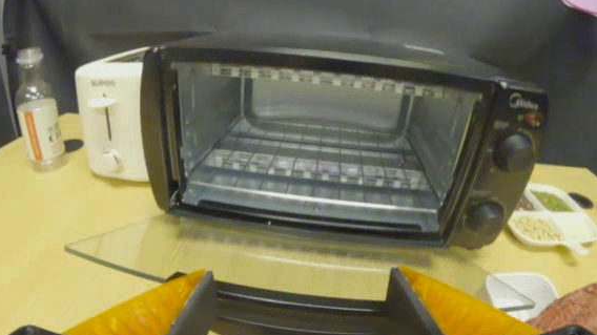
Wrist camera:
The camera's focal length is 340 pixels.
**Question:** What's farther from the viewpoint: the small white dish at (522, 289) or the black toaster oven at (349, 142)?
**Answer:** black toaster oven

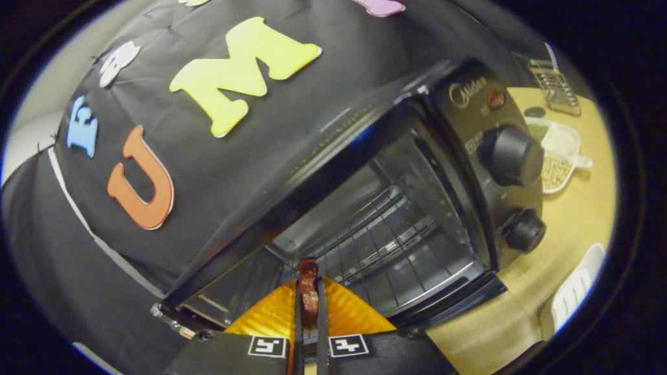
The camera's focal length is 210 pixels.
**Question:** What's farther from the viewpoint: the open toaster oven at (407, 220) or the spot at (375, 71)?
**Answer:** spot at (375, 71)

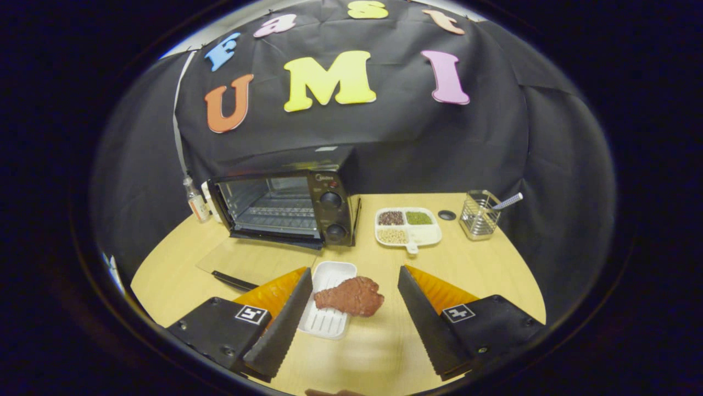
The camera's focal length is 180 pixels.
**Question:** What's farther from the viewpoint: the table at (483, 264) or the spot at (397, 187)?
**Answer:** spot at (397, 187)

